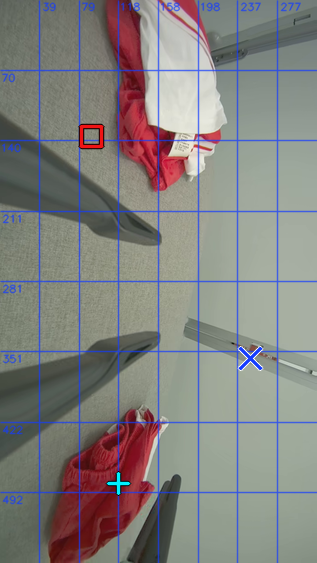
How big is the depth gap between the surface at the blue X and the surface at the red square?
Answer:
about 475 millimetres
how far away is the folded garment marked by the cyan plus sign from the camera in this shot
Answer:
about 249 millimetres
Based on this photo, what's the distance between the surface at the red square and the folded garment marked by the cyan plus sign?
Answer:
about 383 millimetres
